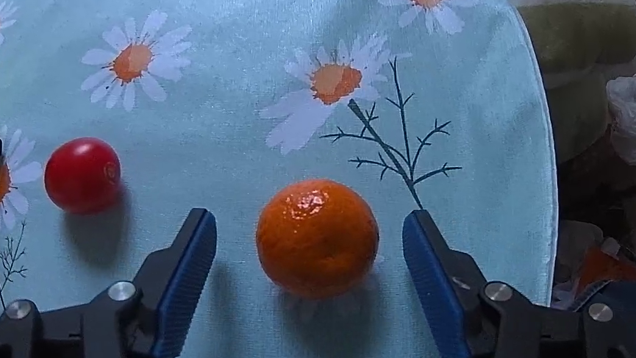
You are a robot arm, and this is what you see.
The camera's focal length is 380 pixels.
Is the small mandarin at (x=316, y=238) narrow enough for a parallel gripper with a 2 centimetres stroke? Answer: no
For the tomato at (x=83, y=175), the stationary target, which direction must the small mandarin at (x=316, y=238) be moved horizontally in the image? Answer: left
quick one: in the image, would the small mandarin at (x=316, y=238) go down or up to get to the tomato at (x=83, y=175)? Answer: up
